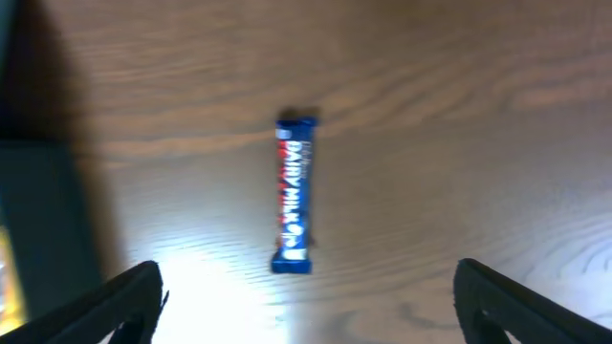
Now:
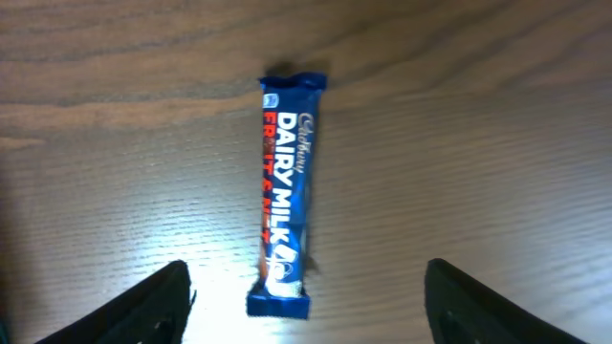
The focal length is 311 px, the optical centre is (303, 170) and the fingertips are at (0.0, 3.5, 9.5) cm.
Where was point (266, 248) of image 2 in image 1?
[282, 227]
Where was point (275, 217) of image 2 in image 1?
[288, 207]
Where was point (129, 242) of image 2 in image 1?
[190, 229]
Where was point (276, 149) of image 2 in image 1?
[288, 164]
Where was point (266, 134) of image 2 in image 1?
[280, 155]
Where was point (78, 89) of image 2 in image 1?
[158, 130]
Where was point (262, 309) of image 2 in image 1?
[279, 269]
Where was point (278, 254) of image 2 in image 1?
[290, 230]
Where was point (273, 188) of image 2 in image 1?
[285, 188]
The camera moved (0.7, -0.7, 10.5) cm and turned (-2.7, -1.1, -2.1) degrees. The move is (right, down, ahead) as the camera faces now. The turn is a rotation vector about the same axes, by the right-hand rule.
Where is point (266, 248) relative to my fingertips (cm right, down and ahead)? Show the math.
Match in image 1: (282, 227)
Lens distortion: small
Corrected for the turn = (282, 227) rotated by (2.7, 1.1, 2.1) degrees = (286, 211)
Shift in y = 211 - 248 = -37 px
Pixels from centre = 211 - 170 = 41 px
Depth = (focal length * move down - pixels from centre * move ahead) / shift = (311 * (-0.7) - 41 * 10.5) / (-37) = (-217.7 - 430.5) / (-37) = -648.2 / (-37) = 17.5 cm
Right of the camera = (x - centre x) * depth / focal length = (266 - 303) * 17.5 / 311 = -2.1 cm
Down from the camera = (y - centre y) * depth / focal length = (248 - 170) * 17.5 / 311 = 4.4 cm
Offset = (right, down, depth) - fingertips = (-2.1, 4.4, 17.5) - (0.0, 3.5, 9.5) = (-2.1, 0.9, 8.0) cm
Would the fingertips close on that exact spot? no
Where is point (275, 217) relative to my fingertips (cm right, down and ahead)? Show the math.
Match in image 1: (288, 207)
Lens distortion: small
Corrected for the turn = (288, 207) rotated by (2.7, 1.1, 2.1) degrees = (293, 192)
Shift in y = 192 - 217 = -25 px
Pixels from centre = 192 - 170 = 22 px
Depth = (focal length * move down - pixels from centre * move ahead) / shift = (311 * (-0.7) - 22 * 10.5) / (-25) = (-217.7 - 231) / (-25) = -448.7 / (-25) = 17.9 cm
Right of the camera = (x - centre x) * depth / focal length = (275 - 303) * 17.9 / 311 = -1.6 cm
Down from the camera = (y - centre y) * depth / focal length = (217 - 170) * 17.9 / 311 = 2.7 cm
Offset = (right, down, depth) - fingertips = (-1.6, 2.7, 17.9) - (0.0, 3.5, 9.5) = (-1.6, -0.8, 8.4) cm
Would the fingertips close on that exact spot? no
